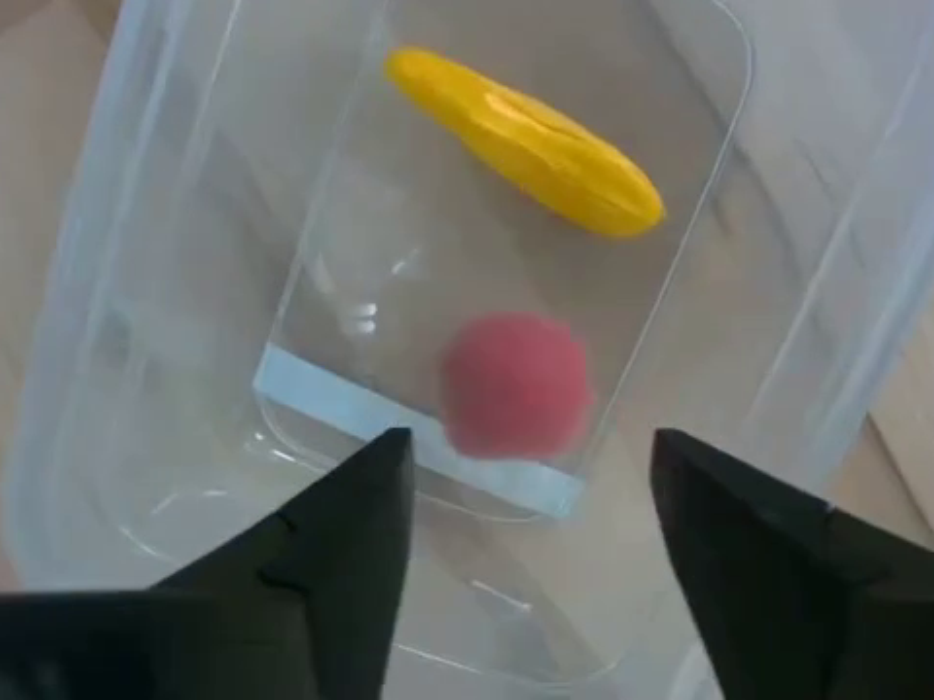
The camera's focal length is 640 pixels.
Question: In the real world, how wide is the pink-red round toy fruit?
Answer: Roughly 0.035 m.

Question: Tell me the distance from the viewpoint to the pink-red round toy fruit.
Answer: Roughly 0.151 m.

